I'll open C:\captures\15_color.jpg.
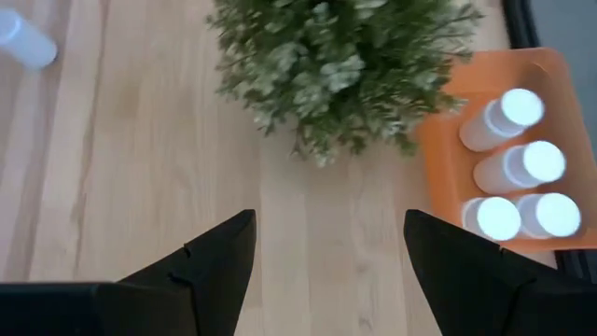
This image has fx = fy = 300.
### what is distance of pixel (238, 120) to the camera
34.1 cm

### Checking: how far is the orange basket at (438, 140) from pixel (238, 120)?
21.3 cm

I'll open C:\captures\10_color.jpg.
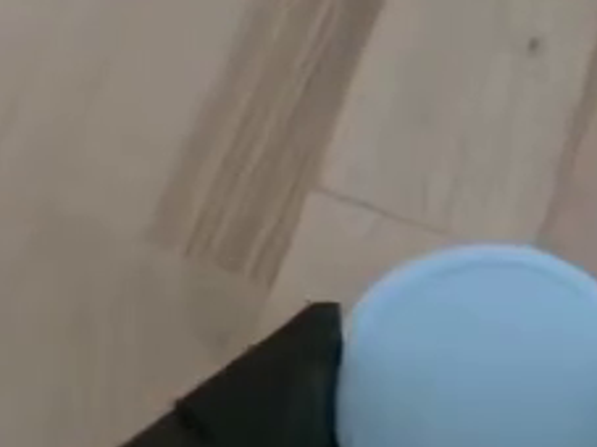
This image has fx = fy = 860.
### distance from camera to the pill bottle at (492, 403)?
9.2 cm

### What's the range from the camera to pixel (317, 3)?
17.5 cm

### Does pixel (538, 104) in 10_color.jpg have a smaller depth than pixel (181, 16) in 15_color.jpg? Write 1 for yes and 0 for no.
1

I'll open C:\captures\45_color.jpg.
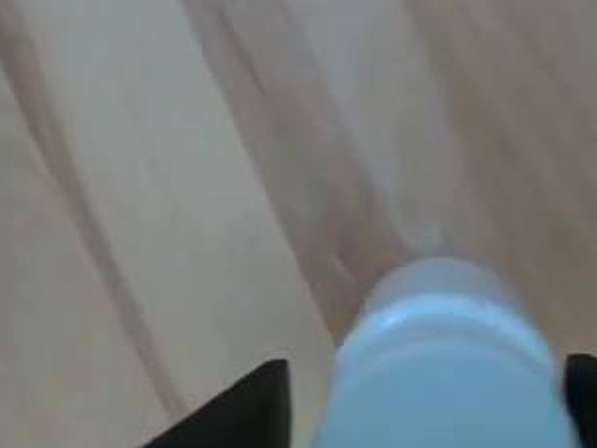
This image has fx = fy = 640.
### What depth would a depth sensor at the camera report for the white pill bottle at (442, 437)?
7.9 cm

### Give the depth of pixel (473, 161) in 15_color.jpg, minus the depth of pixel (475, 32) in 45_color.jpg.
18.9 cm

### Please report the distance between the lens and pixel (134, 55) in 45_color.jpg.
15.7 cm

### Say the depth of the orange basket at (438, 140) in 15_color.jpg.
30.4 cm

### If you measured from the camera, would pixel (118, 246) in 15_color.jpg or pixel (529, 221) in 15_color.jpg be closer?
pixel (529, 221) in 15_color.jpg

